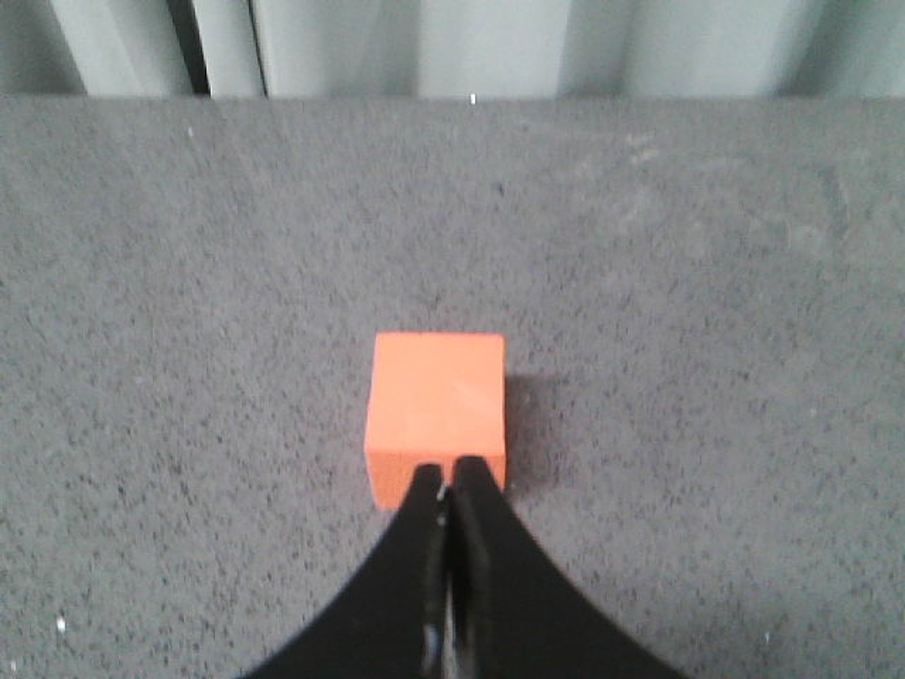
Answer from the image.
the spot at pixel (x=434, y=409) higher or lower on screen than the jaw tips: higher
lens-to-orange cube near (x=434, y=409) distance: 29.5 cm
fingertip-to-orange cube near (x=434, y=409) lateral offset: left 1.0 cm
